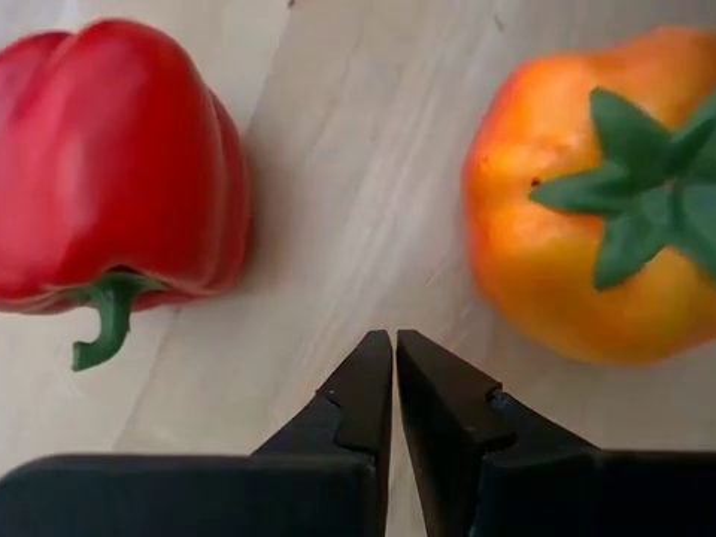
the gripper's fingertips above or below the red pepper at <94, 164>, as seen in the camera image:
Below.
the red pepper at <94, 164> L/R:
Left.
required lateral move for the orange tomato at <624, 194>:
Right.
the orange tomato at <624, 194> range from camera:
10.0 centimeters.
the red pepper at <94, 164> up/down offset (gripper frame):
4.1 centimeters up.
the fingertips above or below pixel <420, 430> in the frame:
Above.
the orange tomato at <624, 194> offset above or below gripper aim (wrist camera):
3.7 centimeters up.
